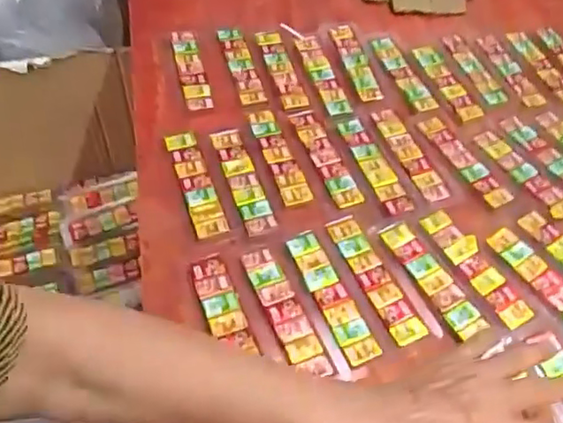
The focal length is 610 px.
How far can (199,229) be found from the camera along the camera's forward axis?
502 mm

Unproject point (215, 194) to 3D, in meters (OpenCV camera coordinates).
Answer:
(-0.055, -0.014, 0.528)

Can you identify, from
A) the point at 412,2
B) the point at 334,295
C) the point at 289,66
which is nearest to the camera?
the point at 334,295

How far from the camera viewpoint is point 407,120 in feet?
1.925

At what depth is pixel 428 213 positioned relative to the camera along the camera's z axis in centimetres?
51.6

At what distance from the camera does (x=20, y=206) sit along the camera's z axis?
858 mm

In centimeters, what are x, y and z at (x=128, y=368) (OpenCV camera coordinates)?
(-8.1, 8.5, 34.0)

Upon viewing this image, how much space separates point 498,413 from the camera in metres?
0.345

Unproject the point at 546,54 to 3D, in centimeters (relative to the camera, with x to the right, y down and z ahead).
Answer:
(29.7, -17.6, 65.6)

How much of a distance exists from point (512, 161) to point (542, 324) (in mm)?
174

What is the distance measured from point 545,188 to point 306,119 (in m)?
0.233

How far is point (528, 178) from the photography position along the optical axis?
54.2 cm

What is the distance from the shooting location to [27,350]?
12.77 inches

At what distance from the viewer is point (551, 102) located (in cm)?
61.3

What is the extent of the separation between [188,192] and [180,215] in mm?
23

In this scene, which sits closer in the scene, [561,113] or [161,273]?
[161,273]

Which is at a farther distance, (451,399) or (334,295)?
(334,295)

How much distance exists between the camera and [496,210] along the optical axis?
1.697ft

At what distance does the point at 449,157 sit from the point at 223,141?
0.210 meters

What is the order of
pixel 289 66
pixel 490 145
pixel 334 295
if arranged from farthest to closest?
pixel 289 66
pixel 490 145
pixel 334 295

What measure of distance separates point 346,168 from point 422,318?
0.162m

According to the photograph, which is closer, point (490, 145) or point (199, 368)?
point (199, 368)

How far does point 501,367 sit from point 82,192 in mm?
624
